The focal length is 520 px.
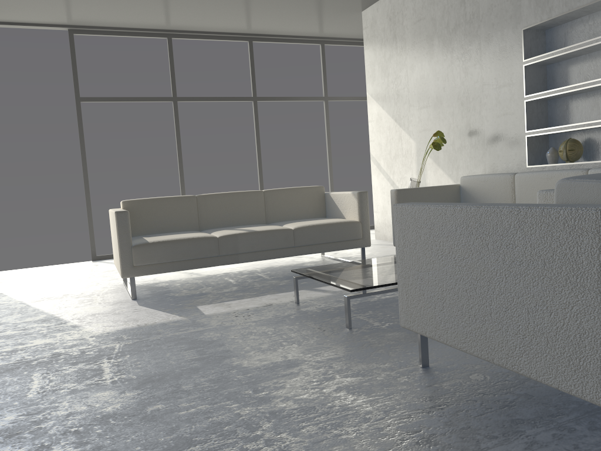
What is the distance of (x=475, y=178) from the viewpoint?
3966mm

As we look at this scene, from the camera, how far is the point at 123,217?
338 centimetres

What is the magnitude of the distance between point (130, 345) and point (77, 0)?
3.75 metres

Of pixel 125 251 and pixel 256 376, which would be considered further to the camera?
pixel 125 251

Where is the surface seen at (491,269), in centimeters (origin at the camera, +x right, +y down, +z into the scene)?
(51, 12, 140)

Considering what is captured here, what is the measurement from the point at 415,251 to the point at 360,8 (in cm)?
455

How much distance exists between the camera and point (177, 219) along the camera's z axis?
13.4 ft

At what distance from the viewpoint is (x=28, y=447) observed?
4.83 feet

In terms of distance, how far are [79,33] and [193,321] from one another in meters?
4.16

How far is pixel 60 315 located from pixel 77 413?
5.33 feet

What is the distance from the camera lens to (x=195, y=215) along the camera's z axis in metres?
4.15

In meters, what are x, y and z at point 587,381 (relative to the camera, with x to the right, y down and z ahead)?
(0.64, 0.35, 1.16)

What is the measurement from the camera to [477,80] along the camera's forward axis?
417 cm

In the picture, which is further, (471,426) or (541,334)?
(471,426)

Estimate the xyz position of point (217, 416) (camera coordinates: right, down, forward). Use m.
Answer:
(-0.25, 0.58, 1.58)

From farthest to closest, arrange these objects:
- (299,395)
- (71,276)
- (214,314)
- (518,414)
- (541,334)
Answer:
(71,276) → (214,314) → (299,395) → (518,414) → (541,334)

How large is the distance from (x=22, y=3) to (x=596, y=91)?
15.9 feet

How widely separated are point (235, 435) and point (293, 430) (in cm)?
16

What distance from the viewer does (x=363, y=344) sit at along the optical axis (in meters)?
2.18

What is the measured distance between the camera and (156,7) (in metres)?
5.10

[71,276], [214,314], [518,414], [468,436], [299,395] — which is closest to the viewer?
[468,436]

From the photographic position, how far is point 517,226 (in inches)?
51.2
